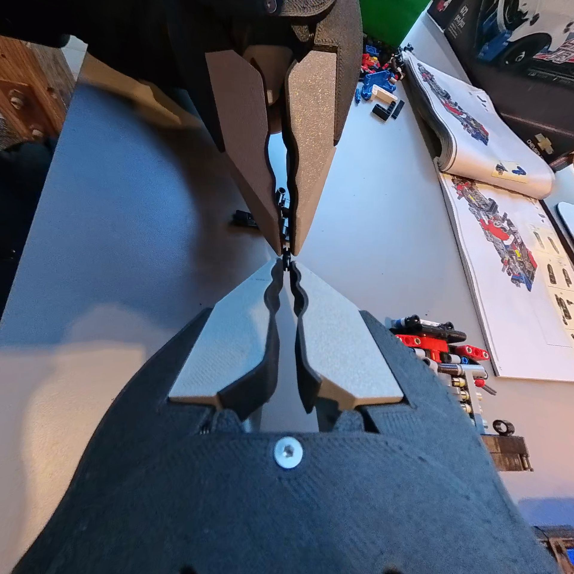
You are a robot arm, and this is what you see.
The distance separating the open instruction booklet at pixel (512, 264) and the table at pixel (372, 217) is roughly 0.188m.
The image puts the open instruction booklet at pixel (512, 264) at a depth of 0.283m.
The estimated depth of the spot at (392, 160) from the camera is 0.291m.
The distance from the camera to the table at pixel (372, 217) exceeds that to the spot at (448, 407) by 0.182m.
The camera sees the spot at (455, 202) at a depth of 0.290m.
